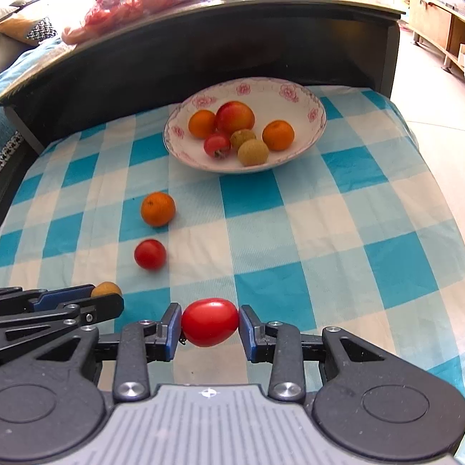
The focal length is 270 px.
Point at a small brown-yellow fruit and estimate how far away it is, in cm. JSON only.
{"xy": [254, 152], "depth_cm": 23.6}
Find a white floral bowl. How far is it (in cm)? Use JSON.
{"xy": [272, 99], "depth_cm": 29.6}
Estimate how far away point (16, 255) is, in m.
0.291
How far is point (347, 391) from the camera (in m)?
0.051
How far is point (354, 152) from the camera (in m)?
0.239
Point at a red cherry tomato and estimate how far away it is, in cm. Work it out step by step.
Position in the image: (149, 252)
Endpoints: (134, 254), (166, 254)
Span in the image = 166 - 134 = 32 px
Actual span: about 2.8 cm
Depth = focal length * actual span / span in the image = 270 * 2.8 / 32 = 23.6 cm
